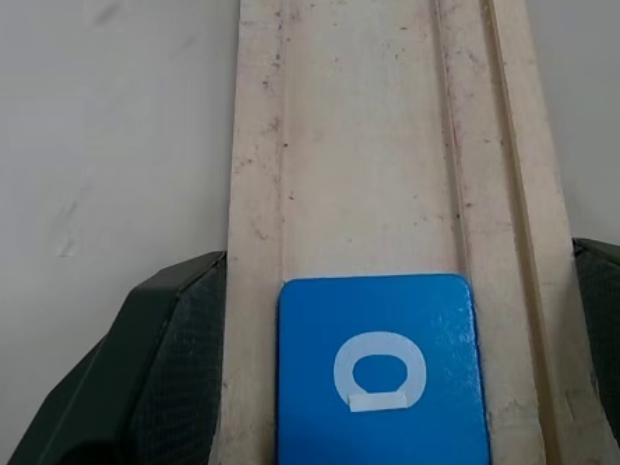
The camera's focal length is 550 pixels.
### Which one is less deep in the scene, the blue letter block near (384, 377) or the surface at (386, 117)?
The blue letter block near (384, 377)

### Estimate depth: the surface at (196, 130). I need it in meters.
0.12 meters

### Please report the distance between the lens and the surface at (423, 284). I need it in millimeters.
91 millimeters

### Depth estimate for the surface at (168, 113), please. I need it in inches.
5 inches

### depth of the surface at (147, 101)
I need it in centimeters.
12 centimeters

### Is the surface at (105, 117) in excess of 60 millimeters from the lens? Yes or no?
Yes

